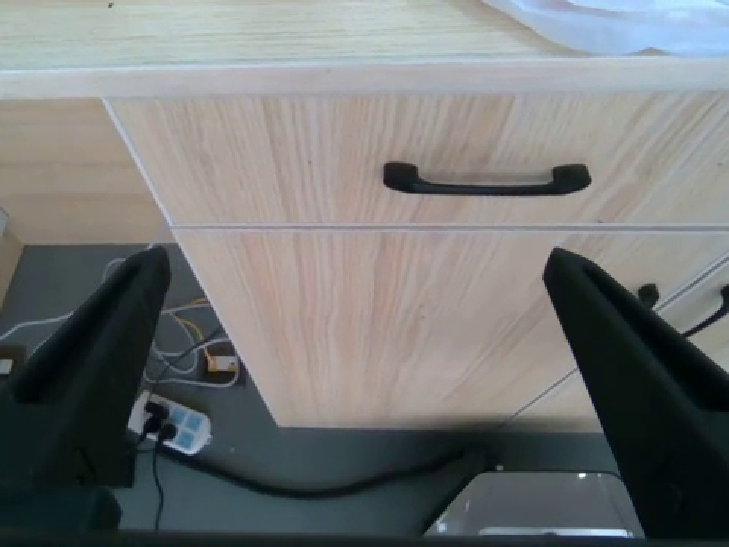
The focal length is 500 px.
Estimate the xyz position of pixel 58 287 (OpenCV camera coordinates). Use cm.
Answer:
(-69.0, 3.2, 107.9)

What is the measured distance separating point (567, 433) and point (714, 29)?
90.2 cm

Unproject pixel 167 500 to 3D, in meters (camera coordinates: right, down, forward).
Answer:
(-0.371, 0.429, 0.914)

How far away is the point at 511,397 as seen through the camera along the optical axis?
77.9cm

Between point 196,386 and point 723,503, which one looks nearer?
point 723,503

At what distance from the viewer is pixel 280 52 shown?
236 millimetres

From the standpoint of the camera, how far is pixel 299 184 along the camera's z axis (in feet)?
1.044

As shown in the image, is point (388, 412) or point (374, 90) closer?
point (374, 90)

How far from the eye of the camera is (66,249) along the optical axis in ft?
3.669

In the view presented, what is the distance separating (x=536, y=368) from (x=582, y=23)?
0.503 metres

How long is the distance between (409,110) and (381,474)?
0.831 meters

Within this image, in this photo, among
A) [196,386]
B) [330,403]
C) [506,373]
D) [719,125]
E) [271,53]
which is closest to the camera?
[271,53]

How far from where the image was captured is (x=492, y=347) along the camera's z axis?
58.8 cm

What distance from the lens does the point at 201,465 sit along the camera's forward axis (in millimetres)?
943

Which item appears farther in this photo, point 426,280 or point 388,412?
point 388,412

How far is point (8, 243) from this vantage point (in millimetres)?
1080

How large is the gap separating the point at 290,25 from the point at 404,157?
9.8 centimetres

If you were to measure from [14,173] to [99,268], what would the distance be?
0.870 feet

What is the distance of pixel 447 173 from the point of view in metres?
0.316

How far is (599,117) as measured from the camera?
28.0 centimetres

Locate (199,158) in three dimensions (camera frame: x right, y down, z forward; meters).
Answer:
(-0.098, -0.068, 0.292)

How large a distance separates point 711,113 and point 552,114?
83 mm

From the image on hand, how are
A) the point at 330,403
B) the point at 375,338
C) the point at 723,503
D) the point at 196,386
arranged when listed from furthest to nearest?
the point at 196,386
the point at 330,403
the point at 375,338
the point at 723,503
